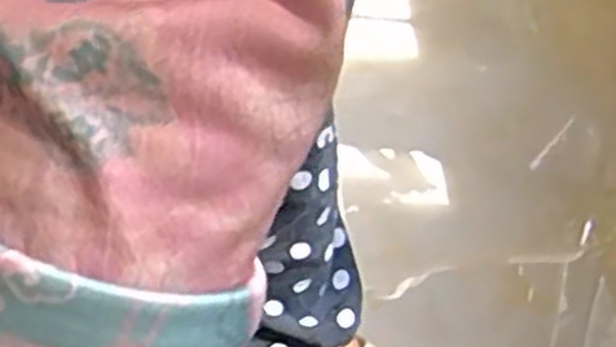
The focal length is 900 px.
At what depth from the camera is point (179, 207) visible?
0.208m

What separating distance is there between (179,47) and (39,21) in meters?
0.031

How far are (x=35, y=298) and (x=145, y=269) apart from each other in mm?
24

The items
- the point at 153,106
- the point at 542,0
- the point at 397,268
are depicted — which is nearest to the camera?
the point at 153,106

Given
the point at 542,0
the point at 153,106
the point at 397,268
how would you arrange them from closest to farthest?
the point at 153,106
the point at 397,268
the point at 542,0

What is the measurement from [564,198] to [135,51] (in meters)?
1.817

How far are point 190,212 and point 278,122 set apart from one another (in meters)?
0.029

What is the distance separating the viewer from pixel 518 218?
5.246 ft

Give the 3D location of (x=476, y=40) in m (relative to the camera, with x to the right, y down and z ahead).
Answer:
(0.334, -0.261, 1.751)

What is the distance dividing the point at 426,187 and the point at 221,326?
0.769 metres

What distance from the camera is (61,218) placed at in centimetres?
20.6

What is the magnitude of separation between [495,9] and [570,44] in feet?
0.646

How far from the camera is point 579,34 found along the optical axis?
1574 mm

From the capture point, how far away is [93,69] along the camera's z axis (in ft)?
0.662

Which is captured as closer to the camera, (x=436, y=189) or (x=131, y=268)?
(x=131, y=268)

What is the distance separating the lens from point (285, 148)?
21.5 centimetres

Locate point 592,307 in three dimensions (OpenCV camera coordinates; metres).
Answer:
(0.848, 0.400, 2.600)

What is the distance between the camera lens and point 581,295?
2.661m

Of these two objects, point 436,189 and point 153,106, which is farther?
point 436,189

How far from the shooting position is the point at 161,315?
206 mm

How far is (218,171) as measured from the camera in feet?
0.685

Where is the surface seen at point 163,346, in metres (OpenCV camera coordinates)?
(-0.032, 0.040, 0.210)
